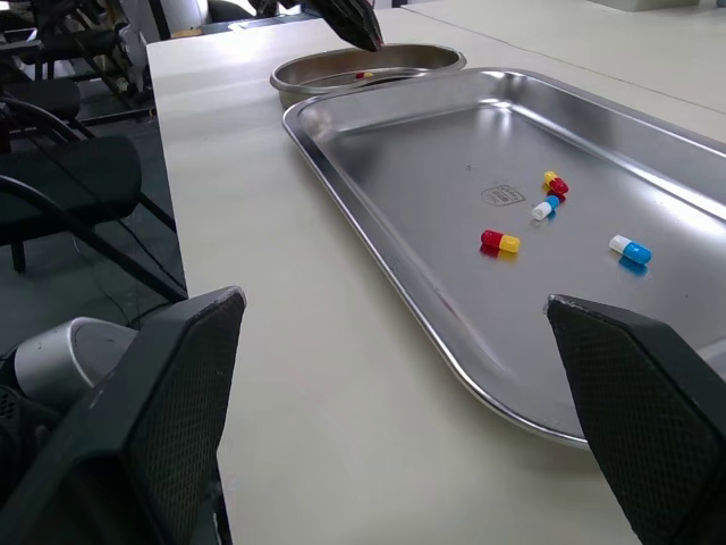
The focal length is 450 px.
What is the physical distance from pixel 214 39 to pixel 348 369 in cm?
63.6

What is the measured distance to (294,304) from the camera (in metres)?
0.199

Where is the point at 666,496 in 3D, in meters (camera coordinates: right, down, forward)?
(0.045, 0.032, 0.065)

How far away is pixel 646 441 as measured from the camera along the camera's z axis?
6.9 cm

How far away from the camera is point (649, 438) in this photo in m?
0.068

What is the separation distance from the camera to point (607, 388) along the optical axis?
7.9 centimetres

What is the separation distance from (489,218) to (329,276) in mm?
95

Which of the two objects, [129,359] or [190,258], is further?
[190,258]

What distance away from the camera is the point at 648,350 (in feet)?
0.228

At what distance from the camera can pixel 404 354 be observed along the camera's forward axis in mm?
172

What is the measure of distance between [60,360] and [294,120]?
24.9 centimetres

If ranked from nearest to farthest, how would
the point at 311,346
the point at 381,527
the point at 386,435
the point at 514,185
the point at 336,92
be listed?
1. the point at 381,527
2. the point at 386,435
3. the point at 311,346
4. the point at 514,185
5. the point at 336,92

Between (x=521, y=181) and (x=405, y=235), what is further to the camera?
(x=521, y=181)

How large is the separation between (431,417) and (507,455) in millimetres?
27

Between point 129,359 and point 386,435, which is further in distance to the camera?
point 386,435

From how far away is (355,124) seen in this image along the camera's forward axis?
1.104 feet

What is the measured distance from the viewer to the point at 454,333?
148mm

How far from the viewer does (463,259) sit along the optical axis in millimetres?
216

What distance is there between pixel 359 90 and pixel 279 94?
3.65 inches

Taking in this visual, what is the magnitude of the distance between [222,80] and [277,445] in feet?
1.454

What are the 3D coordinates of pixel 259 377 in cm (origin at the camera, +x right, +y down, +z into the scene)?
(-4.0, 3.8, 16.9)

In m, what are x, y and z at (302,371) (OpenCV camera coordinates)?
(-0.024, 0.036, 0.169)

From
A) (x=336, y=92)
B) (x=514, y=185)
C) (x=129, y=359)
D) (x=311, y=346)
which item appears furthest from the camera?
(x=336, y=92)
